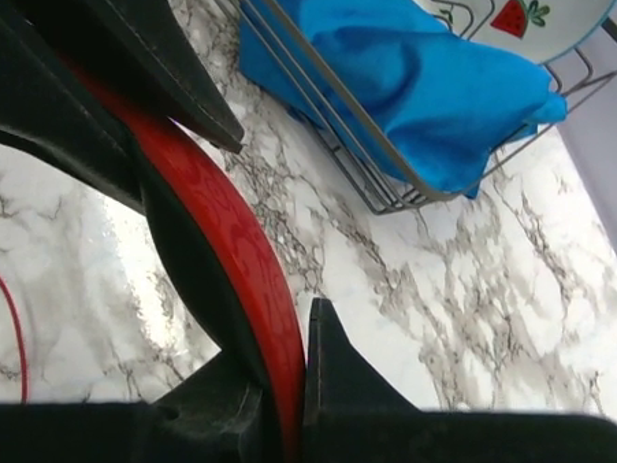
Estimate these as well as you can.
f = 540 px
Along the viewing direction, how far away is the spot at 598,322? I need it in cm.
46.6 centimeters
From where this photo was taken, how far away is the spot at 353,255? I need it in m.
0.415 meters
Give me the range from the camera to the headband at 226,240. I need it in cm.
9.2 centimeters
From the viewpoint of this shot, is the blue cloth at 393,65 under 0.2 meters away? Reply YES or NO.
NO
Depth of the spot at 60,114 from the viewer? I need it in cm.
7.3 centimeters
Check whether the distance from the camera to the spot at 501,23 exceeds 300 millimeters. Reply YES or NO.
YES
